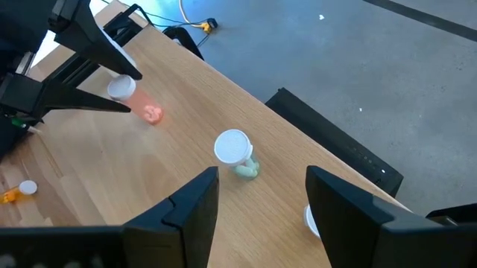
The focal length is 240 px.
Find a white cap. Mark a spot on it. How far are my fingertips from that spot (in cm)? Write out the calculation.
Where the fingertips would meet: at (267, 175), depth ~ 10.9 cm
White cap: at (232, 146), depth ~ 17.5 cm
Ahead = object depth - fingertip depth = 17.5 - 10.9 = 6.6 cm
Right of the fingertips ~ -1.8 cm
Down from the fingertips ~ -1.0 cm
Distance = sqrt(ahead**2 + right**2 + down**2) = sqrt(6.6**2 + (-1.8)**2 + (-1.0)**2) = 6.9 cm
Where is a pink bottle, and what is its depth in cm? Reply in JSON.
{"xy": [123, 92], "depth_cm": 25.6}
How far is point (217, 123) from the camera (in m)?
0.256
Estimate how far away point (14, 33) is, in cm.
17.1
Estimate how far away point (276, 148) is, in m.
0.230
